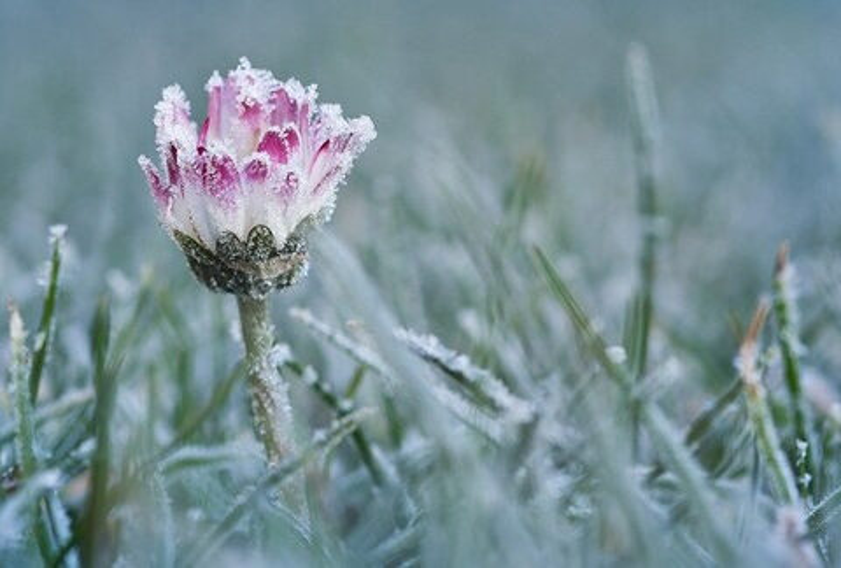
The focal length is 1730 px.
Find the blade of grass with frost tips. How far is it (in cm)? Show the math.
Location: (643, 188)
Edge pixels: (643, 48), (643, 374)
Size in pixels = 374 - 48 = 326 px
True size ≈ 3.1 cm
Depth = focal length * true size / size in pixels = 1730 * 3.1 / 326 = 16.5 cm
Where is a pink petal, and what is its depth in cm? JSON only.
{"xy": [214, 113], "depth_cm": 12.3}
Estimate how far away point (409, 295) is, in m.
0.17
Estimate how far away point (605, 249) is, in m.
0.22
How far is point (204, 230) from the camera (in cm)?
11.8
